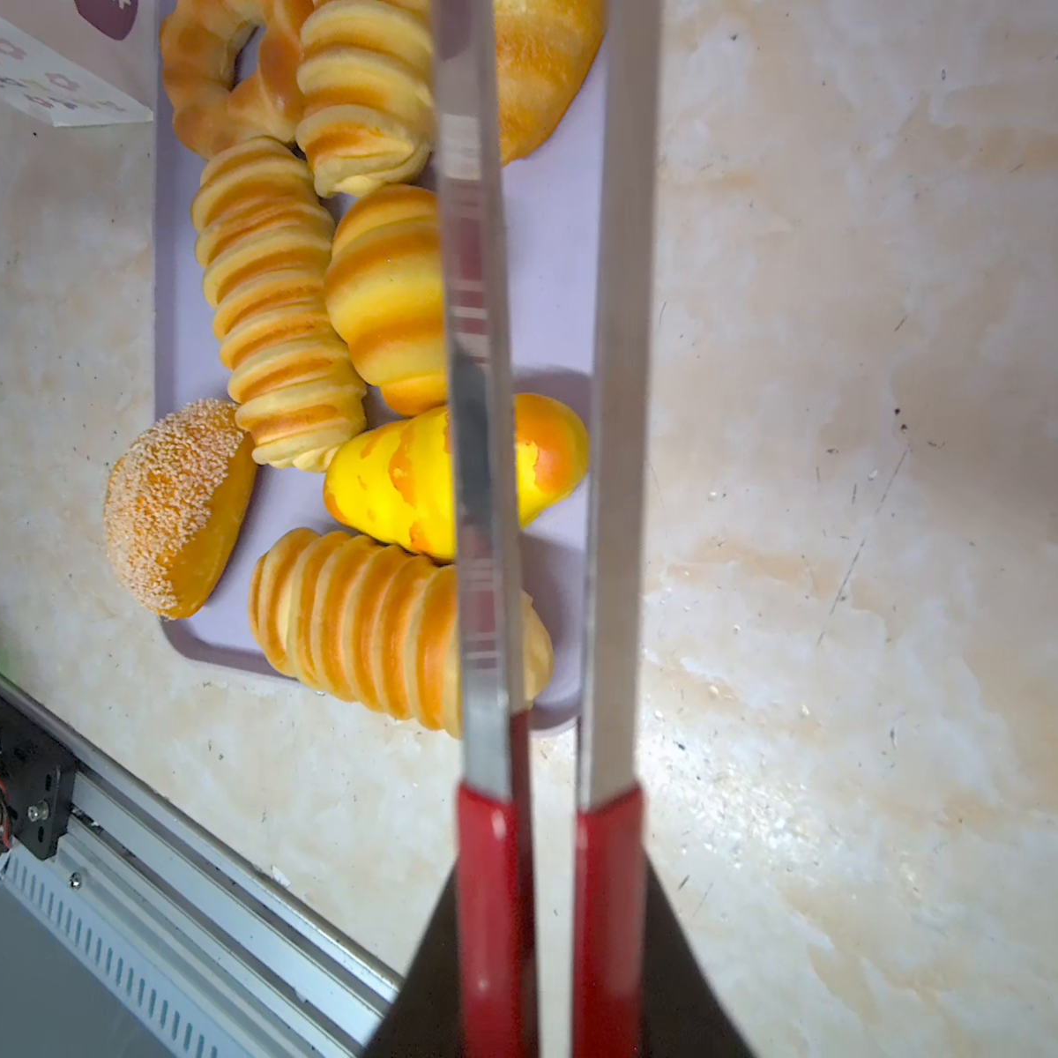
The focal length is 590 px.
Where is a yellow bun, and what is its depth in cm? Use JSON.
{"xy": [182, 479], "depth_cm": 27.6}
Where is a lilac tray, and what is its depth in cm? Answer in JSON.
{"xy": [553, 182], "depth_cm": 24.3}
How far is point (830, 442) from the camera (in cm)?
20.7
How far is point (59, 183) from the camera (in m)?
0.385
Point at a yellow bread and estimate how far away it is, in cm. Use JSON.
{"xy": [353, 604], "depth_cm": 23.1}
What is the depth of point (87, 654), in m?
0.384
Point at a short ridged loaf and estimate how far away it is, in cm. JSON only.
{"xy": [259, 218], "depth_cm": 26.2}
